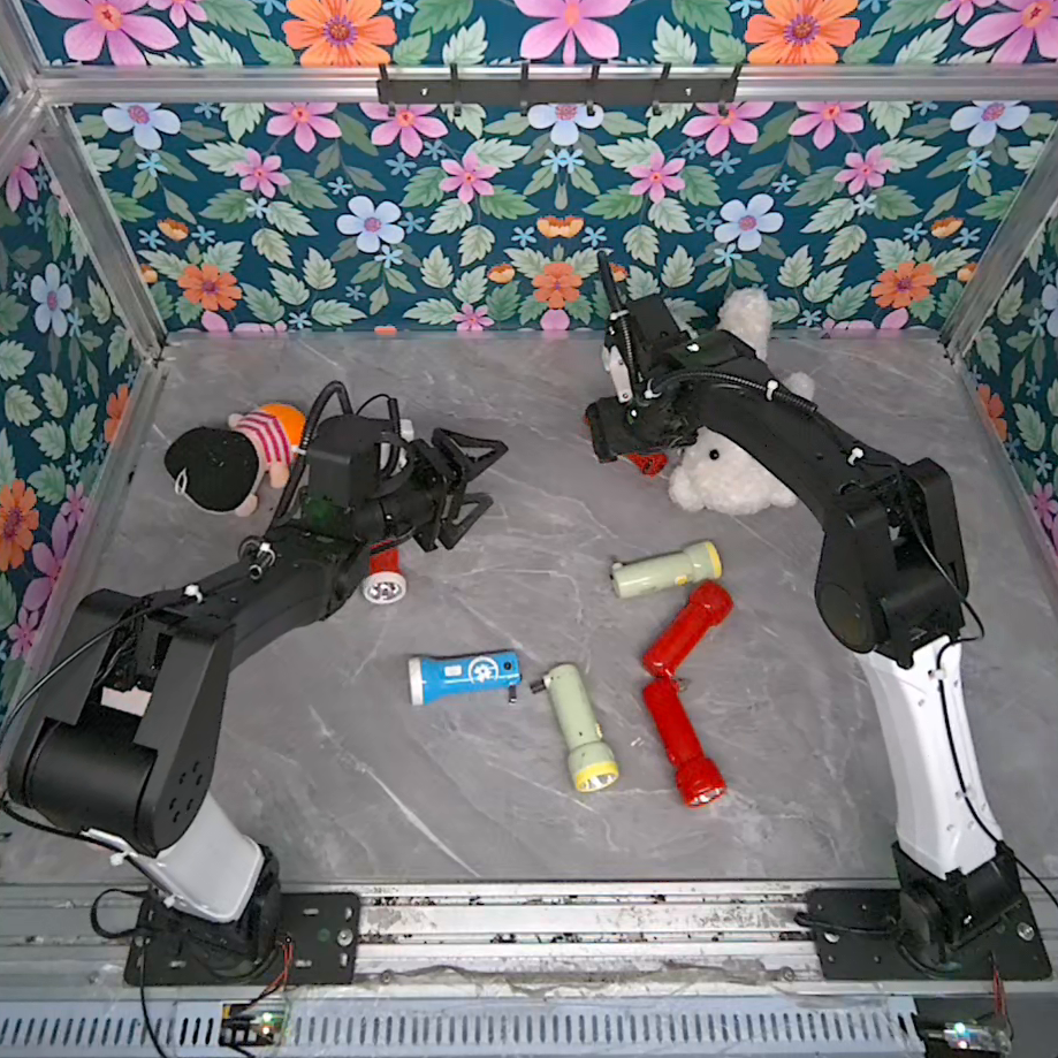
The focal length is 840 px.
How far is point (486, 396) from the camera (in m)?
1.162
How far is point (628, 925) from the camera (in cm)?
76.3
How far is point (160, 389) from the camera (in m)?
1.191
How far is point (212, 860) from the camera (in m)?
0.590
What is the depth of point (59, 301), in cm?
104.9
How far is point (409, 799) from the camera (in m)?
0.833
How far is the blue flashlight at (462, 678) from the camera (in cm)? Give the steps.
Edges: (405, 678), (520, 678)
Real span ≈ 12.0 cm
Span in pixels = 520 − 405 = 115 px
Distance = focal length × real span / span in pixels = 840 × 12.0 / 115 = 87.7 cm
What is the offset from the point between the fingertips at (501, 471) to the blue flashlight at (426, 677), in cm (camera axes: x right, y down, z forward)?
-7.6, 20.9, -2.7
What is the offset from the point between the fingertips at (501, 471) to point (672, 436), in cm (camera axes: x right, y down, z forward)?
18.8, -3.5, 3.7
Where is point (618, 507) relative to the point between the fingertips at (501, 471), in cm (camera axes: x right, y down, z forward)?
14.3, 5.4, 15.0
